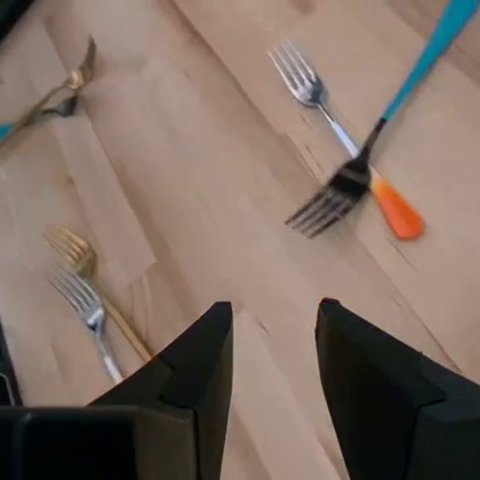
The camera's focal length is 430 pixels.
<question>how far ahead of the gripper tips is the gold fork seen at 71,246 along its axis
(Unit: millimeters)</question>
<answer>283 millimeters</answer>
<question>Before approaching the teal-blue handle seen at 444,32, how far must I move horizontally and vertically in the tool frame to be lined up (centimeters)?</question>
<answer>12.1 centimeters to the right, then 8.5 centimeters up</answer>
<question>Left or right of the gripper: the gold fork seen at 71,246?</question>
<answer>left</answer>
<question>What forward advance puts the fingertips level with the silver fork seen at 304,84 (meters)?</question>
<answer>0.242 meters</answer>
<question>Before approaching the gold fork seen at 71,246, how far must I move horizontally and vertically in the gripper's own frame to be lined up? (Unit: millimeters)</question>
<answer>168 millimeters to the left, then 91 millimeters down</answer>
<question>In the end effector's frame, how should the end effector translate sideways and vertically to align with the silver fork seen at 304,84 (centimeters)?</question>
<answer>3.8 centimeters to the right, then 5.3 centimeters up</answer>
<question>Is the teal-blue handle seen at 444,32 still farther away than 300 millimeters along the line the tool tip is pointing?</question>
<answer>nope</answer>
